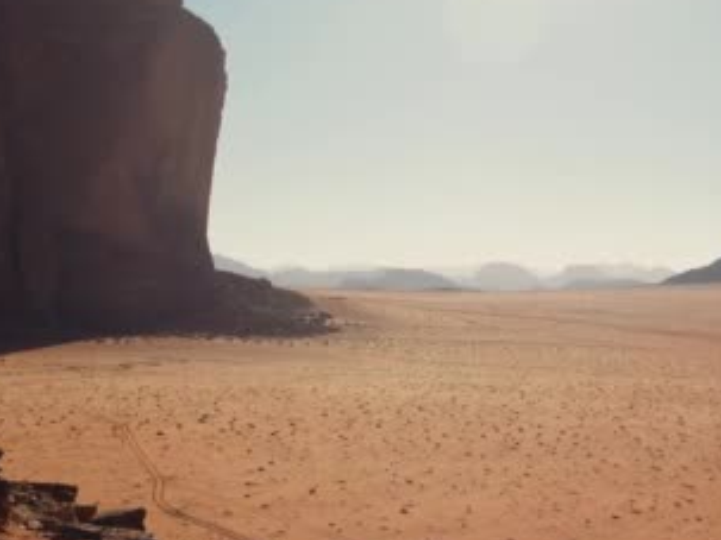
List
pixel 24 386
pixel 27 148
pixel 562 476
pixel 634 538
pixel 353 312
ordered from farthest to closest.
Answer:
pixel 353 312 > pixel 27 148 > pixel 24 386 > pixel 562 476 > pixel 634 538

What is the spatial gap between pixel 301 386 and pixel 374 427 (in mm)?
5202

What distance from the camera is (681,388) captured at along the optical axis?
72.7ft

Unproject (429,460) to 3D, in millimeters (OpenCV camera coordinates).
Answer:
(1001, 2746, 13696)

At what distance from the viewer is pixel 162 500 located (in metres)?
11.2

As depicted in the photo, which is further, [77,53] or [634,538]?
[77,53]

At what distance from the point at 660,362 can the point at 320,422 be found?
15.5 m

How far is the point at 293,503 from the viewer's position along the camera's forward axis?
11324mm

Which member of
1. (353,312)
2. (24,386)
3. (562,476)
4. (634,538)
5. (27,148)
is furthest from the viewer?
(353,312)

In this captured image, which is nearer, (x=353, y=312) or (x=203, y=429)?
(x=203, y=429)

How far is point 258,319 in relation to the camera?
32.5m

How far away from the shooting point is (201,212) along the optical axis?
34079 mm

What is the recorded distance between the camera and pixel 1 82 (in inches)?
1171

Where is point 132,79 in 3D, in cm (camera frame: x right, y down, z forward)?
(-710, -595, 3096)

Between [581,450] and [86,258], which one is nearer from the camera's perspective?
[581,450]

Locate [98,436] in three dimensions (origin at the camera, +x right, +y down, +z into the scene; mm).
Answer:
(-3977, 2558, 14988)

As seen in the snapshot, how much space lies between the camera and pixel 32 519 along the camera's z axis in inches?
272

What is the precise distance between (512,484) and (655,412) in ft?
23.2

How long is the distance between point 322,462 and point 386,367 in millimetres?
12267

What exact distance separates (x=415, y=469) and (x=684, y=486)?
3623 mm

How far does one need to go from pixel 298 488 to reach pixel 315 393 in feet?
26.7

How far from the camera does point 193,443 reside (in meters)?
14.6

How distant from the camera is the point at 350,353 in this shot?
2899cm
